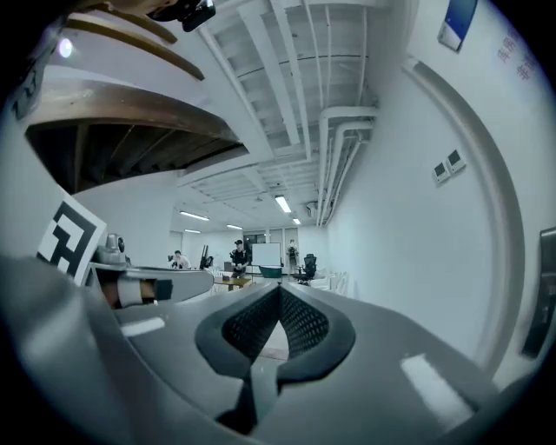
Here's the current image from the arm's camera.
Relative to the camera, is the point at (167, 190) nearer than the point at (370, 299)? No
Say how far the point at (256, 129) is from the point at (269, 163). About 0.54 metres.
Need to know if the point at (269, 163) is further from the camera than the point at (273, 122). Yes
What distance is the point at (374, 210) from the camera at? The camera is 1.17 metres from the point at (374, 210).
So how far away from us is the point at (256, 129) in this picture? Close to 1.11 metres.
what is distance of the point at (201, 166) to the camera Depth: 1.65 metres.
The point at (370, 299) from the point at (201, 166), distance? It's about 2.82 metres.
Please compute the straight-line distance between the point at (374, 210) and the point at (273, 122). 1.44 metres or so.
